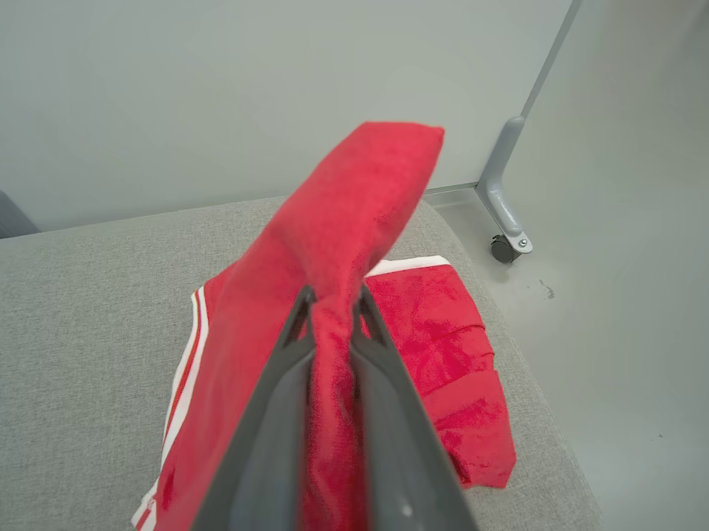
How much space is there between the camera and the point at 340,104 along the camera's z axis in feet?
2.035

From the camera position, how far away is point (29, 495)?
0.202 m

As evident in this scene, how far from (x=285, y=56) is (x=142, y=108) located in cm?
23.0

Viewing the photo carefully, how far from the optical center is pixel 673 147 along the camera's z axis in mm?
1316

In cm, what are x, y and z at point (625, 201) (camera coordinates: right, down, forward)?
(79.2, -18.8, 113.5)

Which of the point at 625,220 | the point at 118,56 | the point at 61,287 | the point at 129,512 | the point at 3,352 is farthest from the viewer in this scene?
the point at 625,220

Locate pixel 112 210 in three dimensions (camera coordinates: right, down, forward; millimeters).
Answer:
(-450, -102, 639)

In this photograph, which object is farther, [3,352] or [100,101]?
[100,101]

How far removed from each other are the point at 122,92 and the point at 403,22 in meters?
0.425

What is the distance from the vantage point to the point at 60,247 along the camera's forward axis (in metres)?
0.318

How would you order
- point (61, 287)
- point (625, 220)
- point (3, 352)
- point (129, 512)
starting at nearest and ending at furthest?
point (129, 512)
point (3, 352)
point (61, 287)
point (625, 220)

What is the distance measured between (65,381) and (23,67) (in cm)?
45.5

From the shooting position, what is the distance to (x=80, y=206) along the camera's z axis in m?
0.621

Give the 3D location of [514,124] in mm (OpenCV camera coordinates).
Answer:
(322, -286, 769)

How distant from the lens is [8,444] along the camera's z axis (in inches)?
8.44

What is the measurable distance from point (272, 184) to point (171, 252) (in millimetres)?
386

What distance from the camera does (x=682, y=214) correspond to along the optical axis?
112.6cm

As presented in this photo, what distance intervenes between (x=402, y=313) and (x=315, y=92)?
446mm

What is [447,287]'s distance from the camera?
1.032ft

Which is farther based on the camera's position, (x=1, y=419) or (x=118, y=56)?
(x=118, y=56)

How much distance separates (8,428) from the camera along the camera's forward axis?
21.9 centimetres

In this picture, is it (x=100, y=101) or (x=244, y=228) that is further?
(x=100, y=101)

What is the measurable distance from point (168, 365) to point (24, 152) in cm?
52.0
